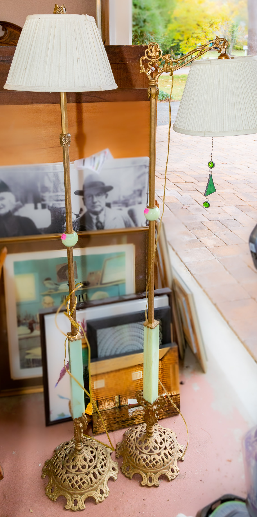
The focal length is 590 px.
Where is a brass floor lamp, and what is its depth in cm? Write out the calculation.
Position in the image: (68, 69)
Edge pixels: (58, 8), (83, 507)
Size in pixels = √((83 - 58)² + (507 - 8)²) = 500 px
Actual size ≈ 143.4 cm
Depth = focal length × actual size / size in pixels = 590 × 143.4 / 500 = 169.2 cm
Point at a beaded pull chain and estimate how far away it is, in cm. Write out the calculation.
Position in the image: (210, 181)
Edge pixels: (207, 208), (212, 136)
Size in pixels = √((212 - 207)² + (208 - 136)²) = 72 px
Actual size ≈ 23.2 cm
Depth = focal length × actual size / size in pixels = 590 × 23.2 / 72 = 190.1 cm
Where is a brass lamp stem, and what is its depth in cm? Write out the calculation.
Position in the image: (68, 197)
Edge pixels: (62, 91), (74, 333)
Size in pixels = √((74 - 62)² + (333 - 91)²) = 242 px
Actual size ≈ 78.7 cm
Depth = focal length × actual size / size in pixels = 590 × 78.7 / 242 = 191.9 cm
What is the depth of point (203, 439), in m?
2.35
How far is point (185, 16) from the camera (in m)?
2.01
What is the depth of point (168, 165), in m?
2.28
